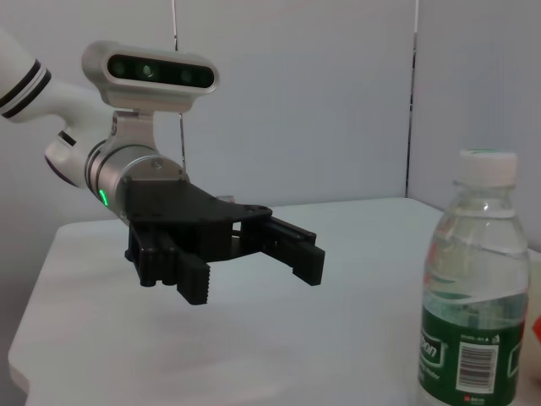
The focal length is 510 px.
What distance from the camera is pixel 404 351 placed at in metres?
0.425

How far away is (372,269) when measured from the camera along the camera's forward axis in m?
0.599

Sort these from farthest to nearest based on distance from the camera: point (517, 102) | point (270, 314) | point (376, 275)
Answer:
point (517, 102)
point (376, 275)
point (270, 314)

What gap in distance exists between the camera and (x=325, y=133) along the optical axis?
86.9 cm

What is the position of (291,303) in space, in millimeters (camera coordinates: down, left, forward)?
(100, -15, 514)

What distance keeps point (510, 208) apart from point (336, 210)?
56.0 cm

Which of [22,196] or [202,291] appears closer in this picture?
[202,291]

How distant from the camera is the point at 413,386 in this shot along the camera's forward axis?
0.379m

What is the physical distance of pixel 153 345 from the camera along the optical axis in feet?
1.426

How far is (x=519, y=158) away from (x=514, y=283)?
1.469 ft

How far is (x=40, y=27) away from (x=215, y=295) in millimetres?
484

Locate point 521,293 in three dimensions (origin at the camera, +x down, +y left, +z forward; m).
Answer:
(0.051, -0.140, 0.293)

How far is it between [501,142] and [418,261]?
0.734 feet

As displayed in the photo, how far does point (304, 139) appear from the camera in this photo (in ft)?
2.834

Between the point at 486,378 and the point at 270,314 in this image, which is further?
the point at 270,314

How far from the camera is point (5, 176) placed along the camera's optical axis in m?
0.751

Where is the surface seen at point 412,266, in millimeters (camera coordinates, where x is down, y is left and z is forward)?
(74, -163, 610)

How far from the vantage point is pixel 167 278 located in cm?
25.5

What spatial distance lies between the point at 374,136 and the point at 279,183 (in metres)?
0.186

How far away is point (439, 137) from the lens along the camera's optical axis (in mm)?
834

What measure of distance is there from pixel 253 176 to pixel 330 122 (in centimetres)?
16.0

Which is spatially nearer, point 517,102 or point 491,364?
point 491,364

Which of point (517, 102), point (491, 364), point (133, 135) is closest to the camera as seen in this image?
point (491, 364)
